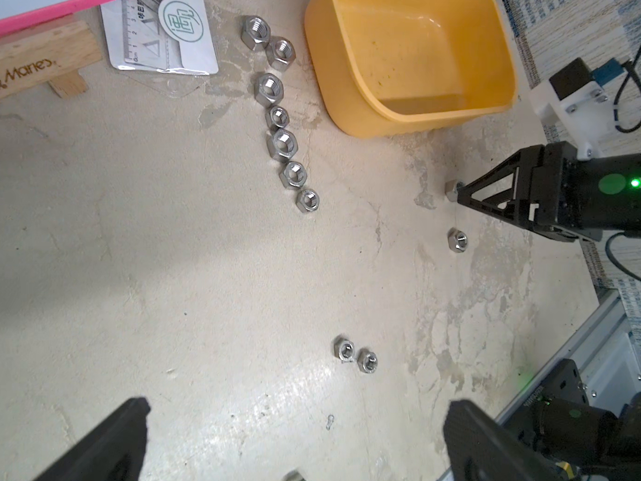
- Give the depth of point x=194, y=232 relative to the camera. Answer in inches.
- Approximately 9.1 in.
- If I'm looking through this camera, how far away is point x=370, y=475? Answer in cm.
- 27.6 cm.
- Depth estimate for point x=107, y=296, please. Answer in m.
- I'd say 0.198 m.
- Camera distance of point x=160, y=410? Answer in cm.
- Maybe 20.4 cm.
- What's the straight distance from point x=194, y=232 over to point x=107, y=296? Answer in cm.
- Roughly 6.8 cm.
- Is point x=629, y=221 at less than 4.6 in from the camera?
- No.
